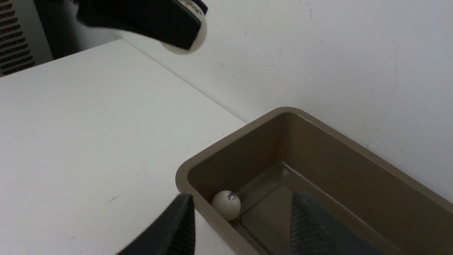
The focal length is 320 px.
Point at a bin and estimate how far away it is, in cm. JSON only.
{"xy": [248, 137], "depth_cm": 45.3}
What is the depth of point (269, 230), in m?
0.436
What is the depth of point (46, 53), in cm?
90.2
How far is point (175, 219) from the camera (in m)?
0.093
